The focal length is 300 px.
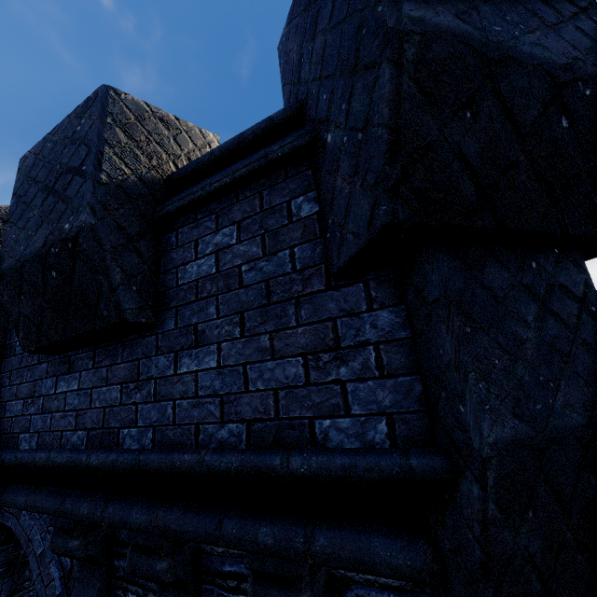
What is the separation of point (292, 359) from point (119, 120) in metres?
2.18

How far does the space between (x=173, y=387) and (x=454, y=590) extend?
5.47 ft

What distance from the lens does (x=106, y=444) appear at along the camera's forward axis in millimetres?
2102

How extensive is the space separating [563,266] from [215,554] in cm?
270

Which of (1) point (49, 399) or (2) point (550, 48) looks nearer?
(2) point (550, 48)

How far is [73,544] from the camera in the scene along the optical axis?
7.50ft

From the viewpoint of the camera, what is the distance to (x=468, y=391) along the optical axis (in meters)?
1.03

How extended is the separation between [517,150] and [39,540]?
480 cm

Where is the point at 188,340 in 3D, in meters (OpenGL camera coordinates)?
(-0.71, -0.27, -1.92)

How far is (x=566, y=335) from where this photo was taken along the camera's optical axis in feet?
4.03

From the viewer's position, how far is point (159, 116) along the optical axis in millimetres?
2576

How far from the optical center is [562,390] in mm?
1132

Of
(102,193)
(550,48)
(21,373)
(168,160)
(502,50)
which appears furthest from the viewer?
(21,373)

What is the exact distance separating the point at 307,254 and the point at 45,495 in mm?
2976

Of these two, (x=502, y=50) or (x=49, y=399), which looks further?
(x=49, y=399)

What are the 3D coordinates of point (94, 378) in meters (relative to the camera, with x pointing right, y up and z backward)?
(-1.59, -0.62, -2.33)

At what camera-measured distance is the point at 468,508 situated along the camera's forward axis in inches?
39.8

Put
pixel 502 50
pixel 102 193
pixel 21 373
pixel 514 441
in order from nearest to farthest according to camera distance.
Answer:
pixel 514 441, pixel 502 50, pixel 102 193, pixel 21 373

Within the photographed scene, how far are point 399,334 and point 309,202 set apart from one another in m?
0.88

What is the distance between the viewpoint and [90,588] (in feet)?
7.85

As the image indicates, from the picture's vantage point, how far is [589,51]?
1.31 meters

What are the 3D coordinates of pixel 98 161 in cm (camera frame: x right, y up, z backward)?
(-134, 92, -200)

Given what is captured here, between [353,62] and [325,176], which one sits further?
[325,176]
